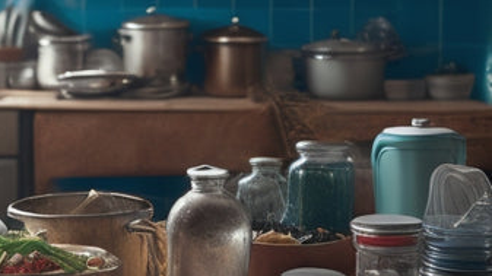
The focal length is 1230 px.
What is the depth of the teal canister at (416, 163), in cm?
232.4
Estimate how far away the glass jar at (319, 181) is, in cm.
236.7
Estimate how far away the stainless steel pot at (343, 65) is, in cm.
468.0
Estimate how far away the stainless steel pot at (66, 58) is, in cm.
484.4
